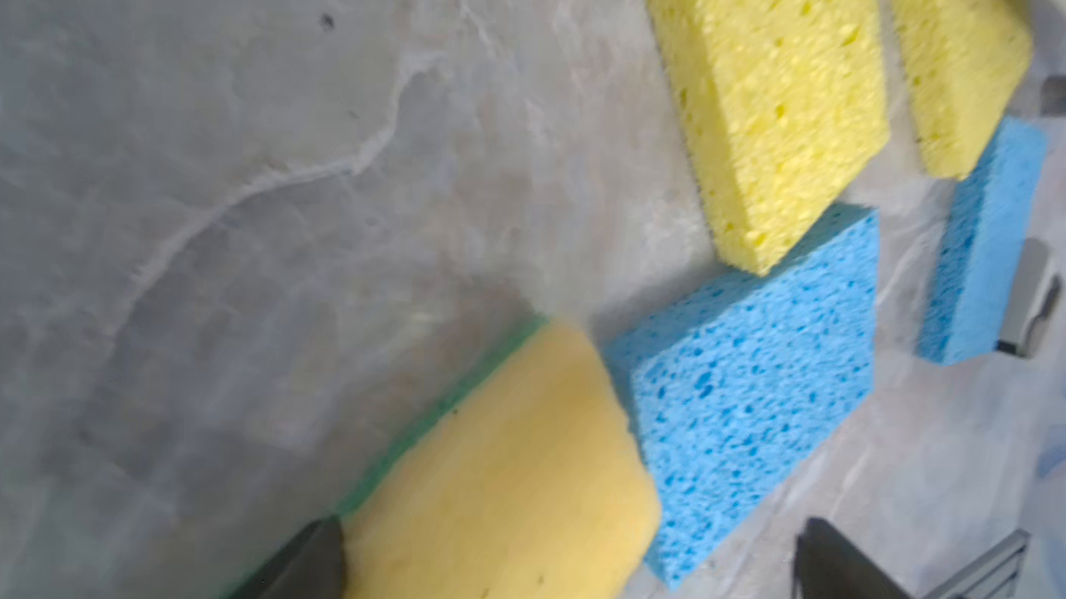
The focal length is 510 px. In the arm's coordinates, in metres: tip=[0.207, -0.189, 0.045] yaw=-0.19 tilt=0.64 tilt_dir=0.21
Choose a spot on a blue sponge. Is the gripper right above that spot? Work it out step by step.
Blue sponge: at (984, 237)
Spot straight below the gripper: (530, 493)
Offset right in the image ≈ 0.274 m
Offset up in the image ≈ 0.016 m
Image right, in the arm's axes = (cos(yaw), sin(yaw)) = (cos(-0.19), sin(-0.19)) = (0.982, -0.189)
Image up, in the arm's axes = (-sin(yaw), cos(yaw)) = (0.189, 0.982)
Move = offset right * image right + offset up * image up = 0.274 * (0.982, -0.189) + 0.016 * (0.189, 0.982) = (0.272, -0.036) m
Target = tip + move = (0.207, -0.189) + (0.272, -0.036) = (0.479, -0.225) m
Length of the move = sqrt(0.272^2 + (-0.036)^2) = 0.274 m
Lined up (within 0.02 m)? 0.274 >= 0.02, so no
